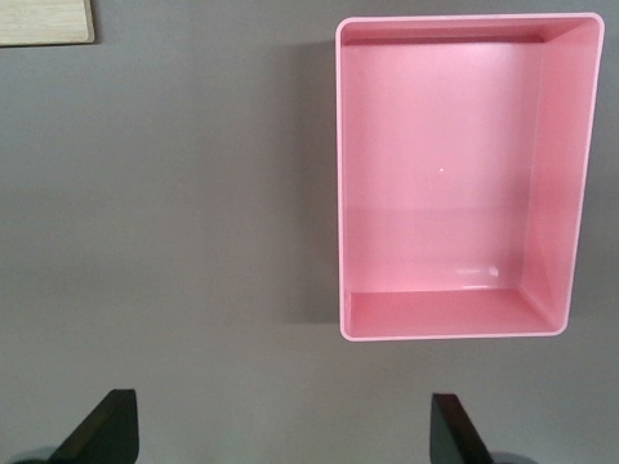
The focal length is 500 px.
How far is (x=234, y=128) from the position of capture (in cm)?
56.4

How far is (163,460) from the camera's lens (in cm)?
70.8

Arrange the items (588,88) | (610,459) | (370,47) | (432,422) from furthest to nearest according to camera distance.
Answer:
(610,459) → (370,47) → (588,88) → (432,422)

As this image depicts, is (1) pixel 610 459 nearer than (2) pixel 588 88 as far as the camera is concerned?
No

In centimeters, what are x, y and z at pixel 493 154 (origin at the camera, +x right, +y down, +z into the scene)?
(21.1, -9.0, 56.4)

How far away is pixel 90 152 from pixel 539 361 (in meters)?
0.616

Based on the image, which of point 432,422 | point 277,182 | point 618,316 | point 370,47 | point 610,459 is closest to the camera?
point 432,422

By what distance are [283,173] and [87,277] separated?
0.279m

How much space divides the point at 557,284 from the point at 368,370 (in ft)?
0.855

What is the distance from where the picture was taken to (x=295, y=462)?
0.704m

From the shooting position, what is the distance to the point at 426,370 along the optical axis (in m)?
0.654

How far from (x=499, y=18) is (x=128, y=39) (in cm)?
38.0

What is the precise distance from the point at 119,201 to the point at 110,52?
0.553 feet

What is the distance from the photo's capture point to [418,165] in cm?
57.1

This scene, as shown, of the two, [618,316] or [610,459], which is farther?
[610,459]

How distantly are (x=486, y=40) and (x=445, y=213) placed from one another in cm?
19.6

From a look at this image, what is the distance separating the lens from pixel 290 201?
58.9 centimetres

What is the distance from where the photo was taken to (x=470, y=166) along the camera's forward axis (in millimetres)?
570

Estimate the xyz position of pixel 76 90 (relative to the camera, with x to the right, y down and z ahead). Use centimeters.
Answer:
(-25.9, -15.8, 55.6)

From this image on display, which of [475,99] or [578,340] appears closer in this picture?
[475,99]

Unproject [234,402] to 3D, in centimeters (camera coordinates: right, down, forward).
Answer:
(-10.1, 22.9, 67.5)

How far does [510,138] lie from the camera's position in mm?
558

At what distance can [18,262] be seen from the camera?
2.035ft
